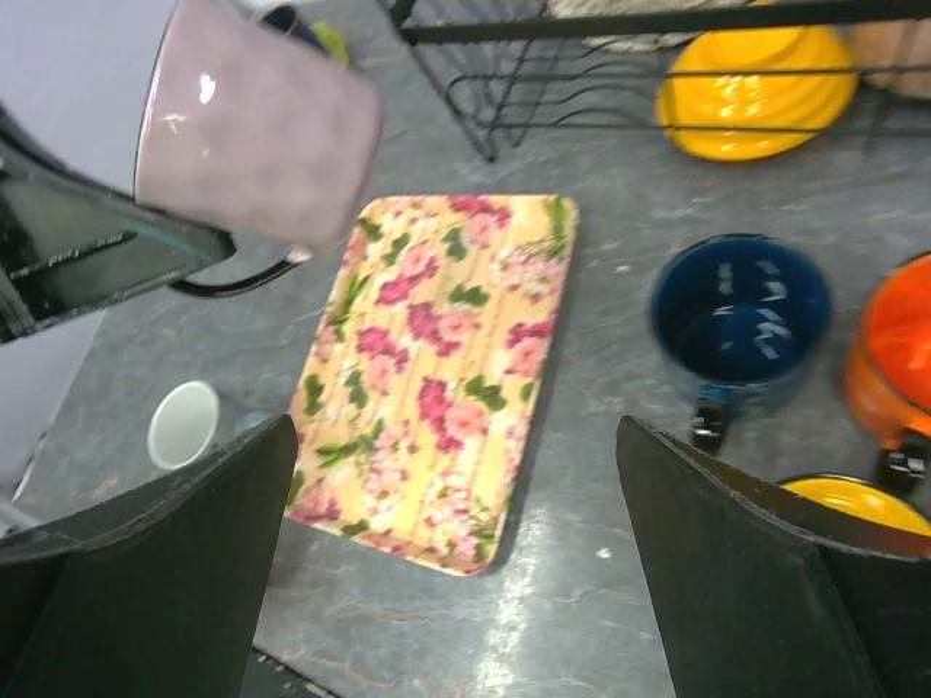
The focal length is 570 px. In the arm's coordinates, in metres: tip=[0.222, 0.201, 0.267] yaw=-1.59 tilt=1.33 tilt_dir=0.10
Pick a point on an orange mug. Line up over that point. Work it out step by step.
Orange mug: pixel (888, 410)
Where the gripper would land: (630, 533)
Offset right in the picture ≈ 0.137 m
Offset up in the picture ≈ 0.042 m
Picture right, in the arm's axes = (cos(yaw), sin(yaw)) = (cos(-1.59), sin(-1.59)) = (-0.019, -1.000)
Picture up, in the arm's axes = (-sin(yaw), cos(yaw)) = (1.000, -0.019)
Move = offset right × picture right + offset up × picture up = 0.137 × (-0.019, -1.000) + 0.042 × (1.000, -0.019) = (0.039, -0.138) m
Goal = tip + move = (0.222, 0.201) + (0.039, -0.138) = (0.261, 0.063) m
Length of the move = √(0.039² + (-0.138)²) = 0.143 m
Already lined up (within 0.02 m)? 0.143 ≥ 0.02, so no
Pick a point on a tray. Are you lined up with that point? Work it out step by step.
Tray: pixel (415, 399)
Where the gripper would land: (630, 533)
Offset right in the picture ≈ -0.152 m
Offset up in the picture ≈ 0.111 m
Picture right, in the arm's axes = (cos(yaw), sin(yaw)) = (cos(-1.59), sin(-1.59)) = (-0.019, -1.000)
Picture up, in the arm's axes = (-sin(yaw), cos(yaw)) = (1.000, -0.019)
Move = offset right × picture right + offset up × picture up = -0.152 × (-0.019, -1.000) + 0.111 × (1.000, -0.019) = (0.114, 0.150) m
Goal = tip + move = (0.222, 0.201) + (0.114, 0.150) = (0.336, 0.351) m
Length of the move = √(0.114² + 0.150²) = 0.188 m
Lined up (within 0.02 m)? 0.188 ≥ 0.02, so no
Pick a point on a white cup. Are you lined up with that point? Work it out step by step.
White cup: pixel (195, 418)
Where the gripper would land: (630, 533)
Offset right in the picture ≈ -0.316 m
Offset up in the picture ≈ 0.098 m
Picture right, in the arm's axes = (cos(yaw), sin(yaw)) = (cos(-1.59), sin(-1.59)) = (-0.019, -1.000)
Picture up, in the arm's axes = (-sin(yaw), cos(yaw)) = (1.000, -0.019)
Move = offset right × picture right + offset up × picture up = -0.316 × (-0.019, -1.000) + 0.098 × (1.000, -0.019) = (0.104, 0.314) m
Goal = tip + move = (0.222, 0.201) + (0.104, 0.314) = (0.326, 0.515) m
Length of the move = √(0.104² + 0.314²) = 0.331 m
Lined up (within 0.02 m)? 0.331 ≥ 0.02, so no
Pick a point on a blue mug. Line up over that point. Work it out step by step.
Blue mug: pixel (742, 301)
Where the gripper would land: (630, 533)
Offset right in the picture ≈ 0.090 m
Offset up in the picture ≈ 0.130 m
Picture right, in the arm's axes = (cos(yaw), sin(yaw)) = (cos(-1.59), sin(-1.59)) = (-0.019, -1.000)
Picture up, in the arm's axes = (-sin(yaw), cos(yaw)) = (1.000, -0.019)
Move = offset right × picture right + offset up × picture up = 0.090 × (-0.019, -1.000) + 0.130 × (1.000, -0.019) = (0.128, -0.092) m
Goal = tip + move = (0.222, 0.201) + (0.128, -0.092) = (0.350, 0.109) m
Length of the move = √(0.128² + (-0.092)²) = 0.158 m
Already lined up (within 0.02 m)? 0.158 ≥ 0.02, so no
